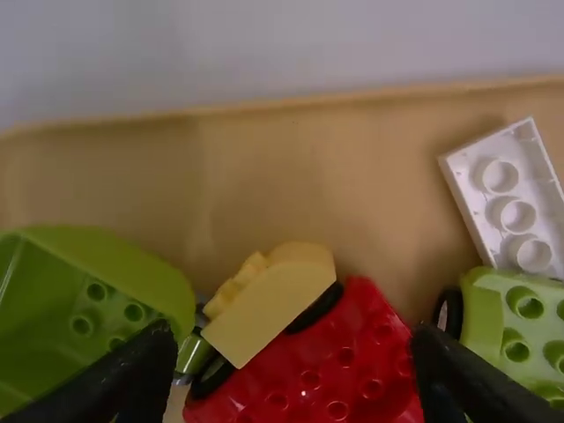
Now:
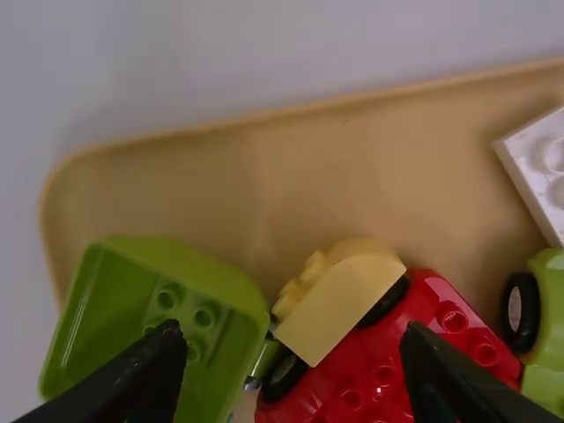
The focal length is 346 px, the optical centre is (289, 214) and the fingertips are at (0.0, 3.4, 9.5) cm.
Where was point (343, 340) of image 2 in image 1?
[270, 344]
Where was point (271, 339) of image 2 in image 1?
[201, 337]
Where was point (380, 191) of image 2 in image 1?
[324, 196]
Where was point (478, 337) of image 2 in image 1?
[402, 350]
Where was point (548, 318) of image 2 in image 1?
[467, 335]
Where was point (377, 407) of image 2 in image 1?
[303, 409]
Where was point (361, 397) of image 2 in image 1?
[287, 398]
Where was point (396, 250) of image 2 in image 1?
[333, 256]
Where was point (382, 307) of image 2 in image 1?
[312, 313]
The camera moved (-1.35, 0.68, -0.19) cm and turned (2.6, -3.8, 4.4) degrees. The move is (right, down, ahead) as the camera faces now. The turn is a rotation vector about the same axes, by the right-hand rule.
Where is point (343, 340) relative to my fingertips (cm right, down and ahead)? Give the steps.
Same point in image 1: (270, 344)
Lens distortion: small
Without the rotation = (270, 344) rotated by (-2.6, 3.8, -4.4) degrees = (304, 362)
Disparity in x = 304 − 343 = -39 px
Pixels from centre = 304 − 289 = 15 px
Depth = (focal length × move right − pixels from centre × move ahead) / disparity = (346 × (-1.35) − 15 × (-0.19)) / (-39) = (-467.1 − (-2.85)) / (-39) = -464.25 / (-39) = 11.9 cm
Right of the camera = (x − centre x) × depth / focal length = (343 − 289) × 11.9 / 346 = 1.9 cm
Down from the camera = (y − centre y) × depth / focal length = (340 − 214) × 11.9 / 346 = 4.3 cm
Offset = (right, down, depth) − fingertips = (1.9, 4.3, 11.9) − (0.0, 3.4, 9.5) = (1.9, 0.9, 2.4) cm
Would closing now pinch that exact spot? no
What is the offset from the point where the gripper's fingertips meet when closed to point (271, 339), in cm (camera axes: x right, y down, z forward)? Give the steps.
Same point in image 1: (201, 337)
Lens distortion: small
Without the rotation = (201, 337) rotated by (-2.6, 3.8, -4.4) degrees = (234, 359)
Disparity in x = 234 − 271 = -37 px
Pixels from centre = 234 − 289 = -55 px
Depth = (focal length × move right − pixels from centre × move ahead) / disparity = (346 × (-1.35) − (-55) × (-0.19)) / (-37) = (-467.1 − 10.45) / (-37) = -477.55 / (-37) = 12.9 cm
Right of the camera = (x − centre x) × depth / focal length = (271 − 289) × 12.9 / 346 = -0.7 cm
Down from the camera = (y − centre y) × depth / focal length = (339 − 214) × 12.9 / 346 = 4.7 cm
Offset = (right, down, depth) − fingertips = (-0.7, 4.7, 12.9) − (0.0, 3.4, 9.5) = (-0.7, 1.3, 3.4) cm
Would closing now pinch that exact spot? no
